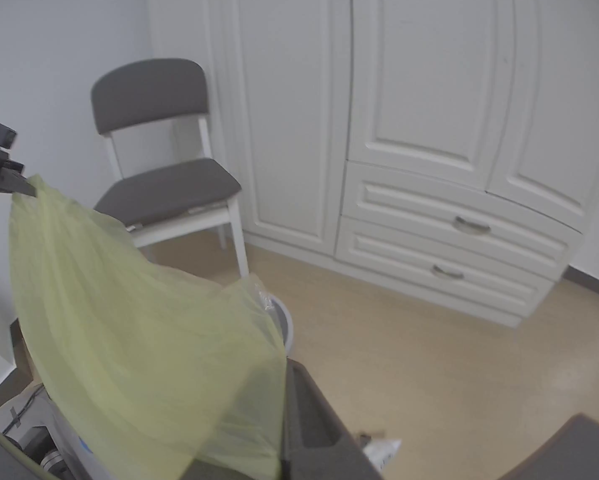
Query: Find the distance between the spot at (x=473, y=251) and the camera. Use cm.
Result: 57.8 cm.
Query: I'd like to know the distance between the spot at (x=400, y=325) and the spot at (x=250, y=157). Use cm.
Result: 77.9 cm.
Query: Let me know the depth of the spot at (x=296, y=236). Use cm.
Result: 85.8 cm.
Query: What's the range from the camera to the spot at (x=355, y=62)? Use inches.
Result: 18.1 in.
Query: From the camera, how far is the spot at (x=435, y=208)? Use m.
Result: 0.575 m.
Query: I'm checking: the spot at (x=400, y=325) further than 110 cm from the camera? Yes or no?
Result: No.
